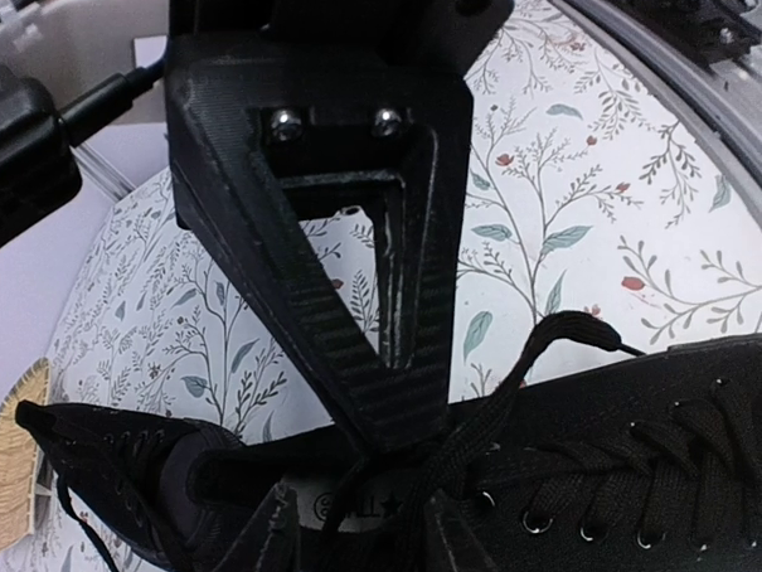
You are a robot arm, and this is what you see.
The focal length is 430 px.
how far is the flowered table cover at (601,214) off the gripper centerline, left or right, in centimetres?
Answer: right: 13 cm
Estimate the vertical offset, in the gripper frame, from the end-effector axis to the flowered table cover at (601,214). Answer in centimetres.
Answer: up: 4 cm
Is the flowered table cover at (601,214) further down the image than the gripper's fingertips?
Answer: no
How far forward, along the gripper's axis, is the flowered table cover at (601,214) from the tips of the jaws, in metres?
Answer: approximately 0.13 m
